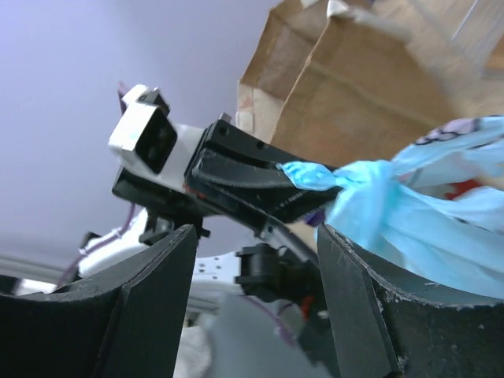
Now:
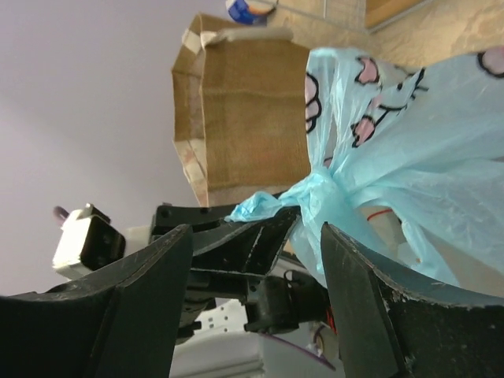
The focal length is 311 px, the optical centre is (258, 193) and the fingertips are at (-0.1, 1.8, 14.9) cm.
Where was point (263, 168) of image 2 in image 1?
[322, 157]
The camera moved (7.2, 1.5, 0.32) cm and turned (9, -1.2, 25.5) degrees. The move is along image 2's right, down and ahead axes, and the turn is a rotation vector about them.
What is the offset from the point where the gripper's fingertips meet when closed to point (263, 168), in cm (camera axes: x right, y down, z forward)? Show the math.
Match in image 1: (322, 157)
Lens distortion: small
With the camera's turn undone = (322, 157) rotated by (-9, 1.2, -25.5) degrees = (317, 179)
Disparity in x = 317 − 263 = 54 px
Pixels from centre = 317 − 258 = 59 px
Depth = (focal length × move right − pixels from centre × move ahead) ÷ disparity = (311 × 7.2 − 59 × 0.32) ÷ 54 = (2239.2 − 18.88) ÷ 54 = 2220.32 ÷ 54 = 41.1 cm
Right of the camera = (x − centre x) × depth ÷ focal length = (263 − 258) × 41.1 ÷ 311 = 0.7 cm
Down from the camera = (y − centre y) × depth ÷ focal length = (168 − 193) × 41.1 ÷ 311 = -3.3 cm
Offset = (right, down, depth) − fingertips = (0.7, -3.3, 41.1) − (-0.1, 1.8, 14.9) = (0.8, -5.1, 26.2) cm
Between the fingers? no
